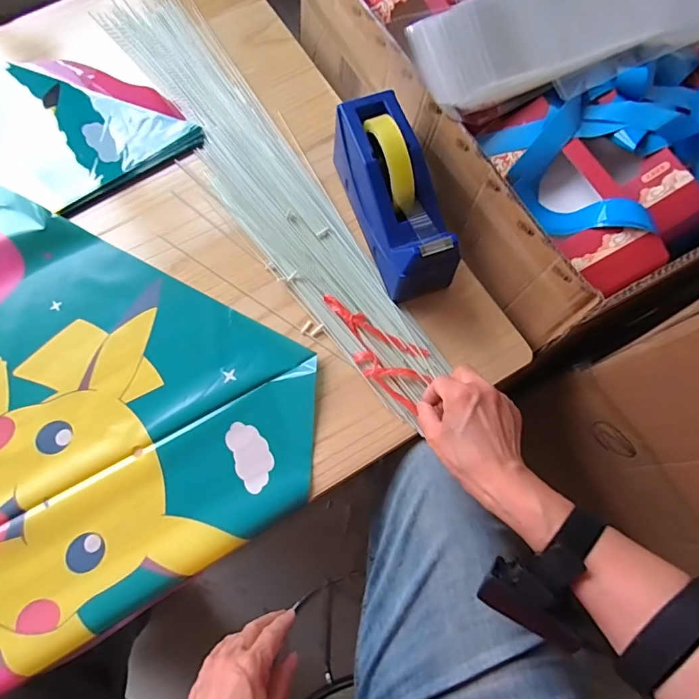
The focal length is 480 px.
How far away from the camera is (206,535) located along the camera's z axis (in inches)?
17.97

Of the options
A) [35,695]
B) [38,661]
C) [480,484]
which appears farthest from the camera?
[35,695]

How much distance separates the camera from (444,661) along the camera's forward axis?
16.72 inches

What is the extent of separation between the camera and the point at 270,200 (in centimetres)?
55.9

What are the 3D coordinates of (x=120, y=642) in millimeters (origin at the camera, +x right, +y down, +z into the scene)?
(-300, 383, 624)

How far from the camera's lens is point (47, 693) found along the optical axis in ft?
1.601

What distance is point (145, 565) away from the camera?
0.451m

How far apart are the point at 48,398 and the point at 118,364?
78mm

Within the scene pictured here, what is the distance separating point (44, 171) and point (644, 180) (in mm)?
681

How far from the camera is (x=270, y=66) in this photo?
2.047 feet

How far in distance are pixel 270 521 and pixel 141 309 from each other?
269 millimetres

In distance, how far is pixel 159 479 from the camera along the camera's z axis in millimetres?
472

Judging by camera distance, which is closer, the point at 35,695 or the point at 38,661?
the point at 38,661

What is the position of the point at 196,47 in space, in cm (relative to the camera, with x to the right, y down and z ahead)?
(-20.8, -41.1, 62.4)

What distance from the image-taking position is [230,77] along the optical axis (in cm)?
61.1

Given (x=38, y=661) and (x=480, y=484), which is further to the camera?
(x=38, y=661)

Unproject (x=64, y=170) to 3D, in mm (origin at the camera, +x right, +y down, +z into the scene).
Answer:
(-360, -225, 575)

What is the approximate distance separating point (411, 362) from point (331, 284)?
0.403ft

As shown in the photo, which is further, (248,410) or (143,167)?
(143,167)

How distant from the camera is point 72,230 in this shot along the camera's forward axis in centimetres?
53.9

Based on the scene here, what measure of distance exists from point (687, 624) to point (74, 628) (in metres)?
0.475

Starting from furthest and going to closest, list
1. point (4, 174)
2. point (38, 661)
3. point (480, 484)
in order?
point (4, 174) > point (38, 661) > point (480, 484)

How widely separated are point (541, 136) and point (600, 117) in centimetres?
6.1
